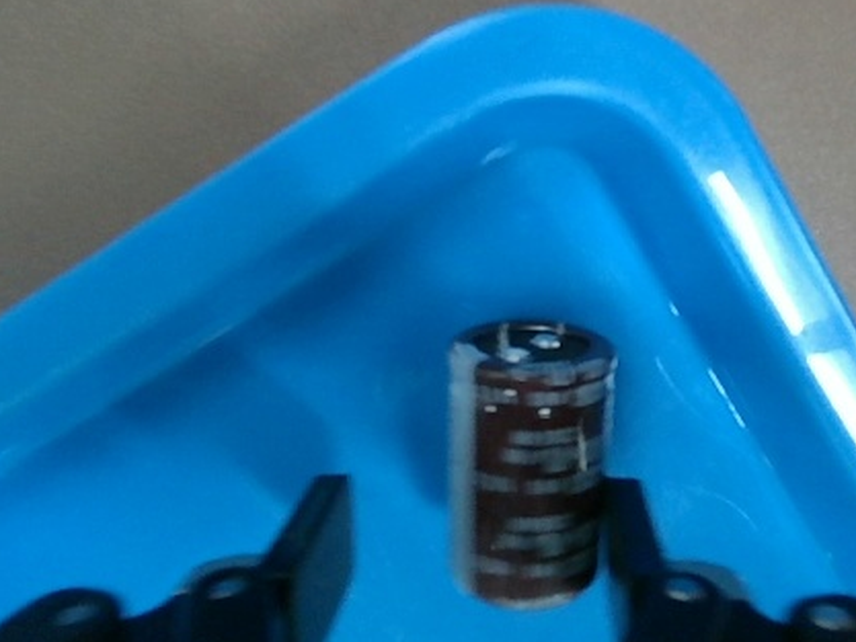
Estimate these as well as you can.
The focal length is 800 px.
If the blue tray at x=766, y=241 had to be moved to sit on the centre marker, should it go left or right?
left
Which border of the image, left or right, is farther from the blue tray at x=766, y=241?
left
